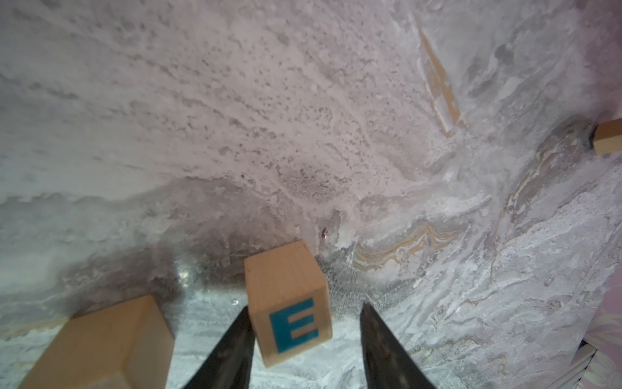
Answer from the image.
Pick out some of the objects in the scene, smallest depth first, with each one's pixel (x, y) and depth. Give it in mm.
1. wooden block: [128, 345]; 70 mm
2. wooden block: [287, 288]; 79 mm

